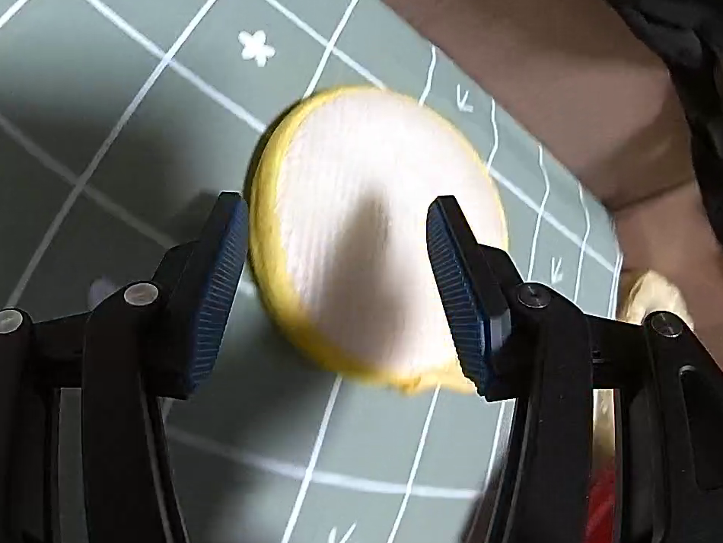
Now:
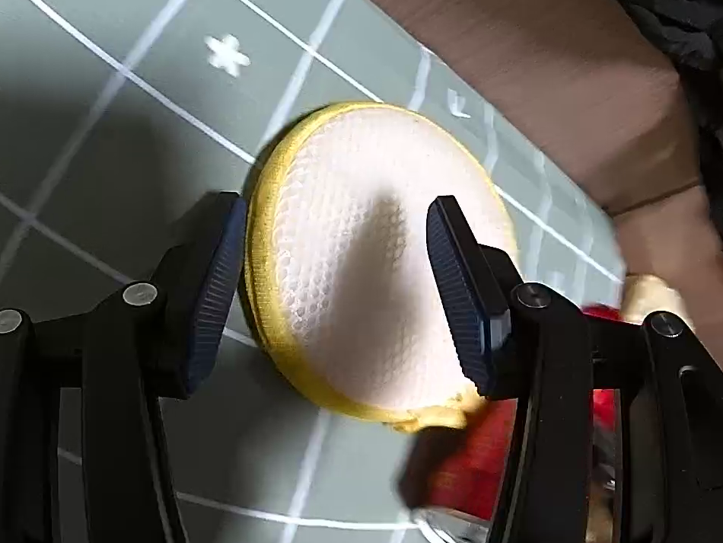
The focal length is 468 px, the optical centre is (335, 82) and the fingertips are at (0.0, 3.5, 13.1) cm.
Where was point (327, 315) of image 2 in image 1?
[331, 287]
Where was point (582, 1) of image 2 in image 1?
[577, 3]
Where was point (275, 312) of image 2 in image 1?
[281, 281]
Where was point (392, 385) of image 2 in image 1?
[395, 354]
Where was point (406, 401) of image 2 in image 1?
[408, 366]
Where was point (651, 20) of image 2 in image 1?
[639, 20]
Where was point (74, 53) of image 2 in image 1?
[121, 41]
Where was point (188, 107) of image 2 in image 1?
[223, 92]
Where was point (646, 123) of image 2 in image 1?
[641, 120]
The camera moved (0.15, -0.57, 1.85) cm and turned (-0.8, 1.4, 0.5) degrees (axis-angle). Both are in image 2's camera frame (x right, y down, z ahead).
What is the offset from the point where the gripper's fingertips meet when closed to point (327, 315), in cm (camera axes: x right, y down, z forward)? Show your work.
Same point in image 1: (331, 287)
Lens distortion: too large to triangulate
Estimated depth ≈ 11.7 cm
Right of the camera ≈ -0.2 cm
Down from the camera ≈ 6.4 cm
From the fingertips = (right, down, depth) - fingertips = (-0.2, 6.4, 11.7) - (0.0, 3.5, 13.1) = (-0.2, 2.9, -1.4) cm
Between the fingers? no
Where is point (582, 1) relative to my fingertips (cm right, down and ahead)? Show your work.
Same point in image 1: (577, 3)
Lens distortion: significant, but it mostly cancels in the depth
Corrected for the turn = (577, 3) rotated by (0.8, -1.4, -0.5) degrees = (563, -5)
Parallax in x = 563 - 582 = -19 px
Pixels from centre = 563 - 335 = 228 px
Depth = (focal length · move right - pixels from centre · move ahead) / parallax = (468 · 0.15 - 228 · 1.85) / (-19) = (70.2 - 421.8) / (-19) = -351.6 / (-19) = 18.5 cm
Right of the camera ≈ 11.0 cm
Down from the camera ≈ -3.6 cm
From the fingertips = (right, down, depth) - fingertips = (11.0, -3.6, 18.5) - (0.0, 3.5, 13.1) = (11.0, -7.1, 5.4) cm
Between the fingers? no
